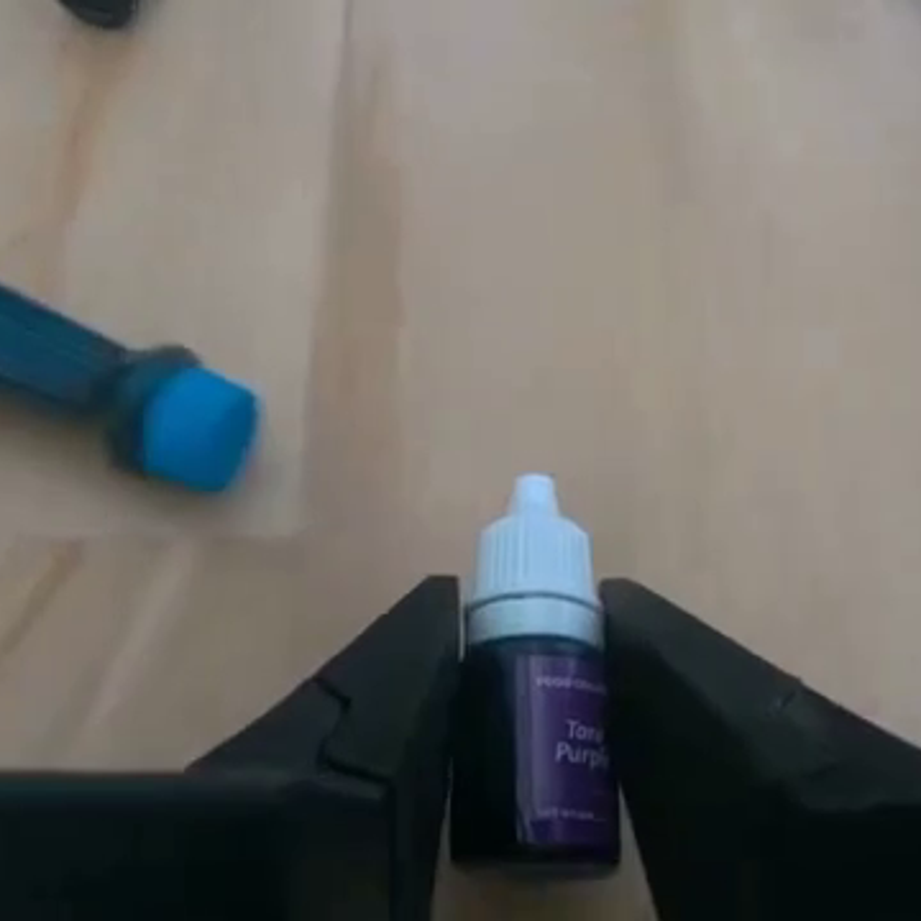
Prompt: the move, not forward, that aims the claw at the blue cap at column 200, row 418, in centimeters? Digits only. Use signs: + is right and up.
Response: [-4.8, 2.1]

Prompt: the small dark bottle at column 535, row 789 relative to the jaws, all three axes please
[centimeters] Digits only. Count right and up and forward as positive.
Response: [-0.3, -0.5, -2.9]

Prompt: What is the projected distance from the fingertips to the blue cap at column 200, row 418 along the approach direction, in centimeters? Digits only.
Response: 1.6

